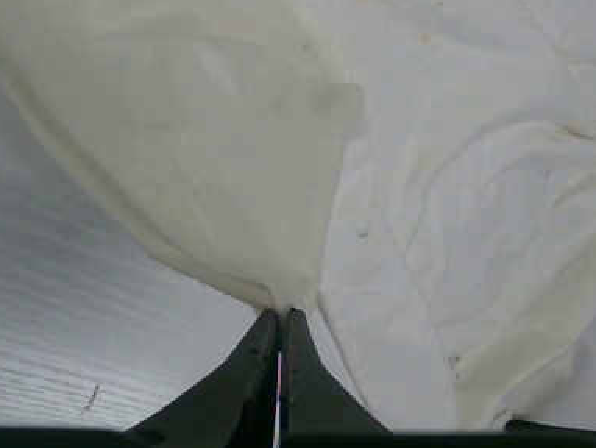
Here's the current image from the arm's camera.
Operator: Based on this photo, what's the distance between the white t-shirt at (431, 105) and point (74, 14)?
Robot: Approx. 198 mm.
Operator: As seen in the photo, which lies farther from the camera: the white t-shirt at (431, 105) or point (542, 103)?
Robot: Point (542, 103).
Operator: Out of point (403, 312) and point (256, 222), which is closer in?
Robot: Point (256, 222).
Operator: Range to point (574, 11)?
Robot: Approx. 395 mm.
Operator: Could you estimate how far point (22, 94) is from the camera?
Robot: Approx. 193 mm.
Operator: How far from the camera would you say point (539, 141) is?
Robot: Approx. 418 mm.
